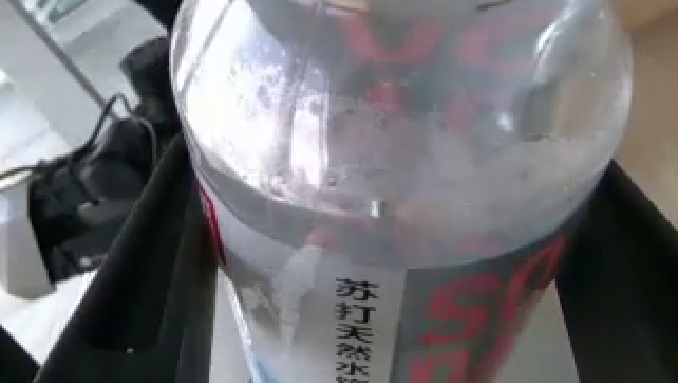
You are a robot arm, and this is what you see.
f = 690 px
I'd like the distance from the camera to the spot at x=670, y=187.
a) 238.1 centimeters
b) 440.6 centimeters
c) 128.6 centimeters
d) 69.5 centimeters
d) 69.5 centimeters
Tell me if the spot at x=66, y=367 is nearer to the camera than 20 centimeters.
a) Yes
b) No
a) Yes
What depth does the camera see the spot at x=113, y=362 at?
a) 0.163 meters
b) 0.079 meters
b) 0.079 meters
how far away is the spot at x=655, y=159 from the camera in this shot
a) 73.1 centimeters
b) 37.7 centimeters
a) 73.1 centimeters
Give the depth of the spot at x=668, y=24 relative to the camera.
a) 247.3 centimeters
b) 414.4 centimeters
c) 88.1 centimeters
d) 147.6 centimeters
c) 88.1 centimeters
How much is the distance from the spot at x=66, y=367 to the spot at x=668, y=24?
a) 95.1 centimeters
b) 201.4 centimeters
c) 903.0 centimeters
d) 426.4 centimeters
a) 95.1 centimeters
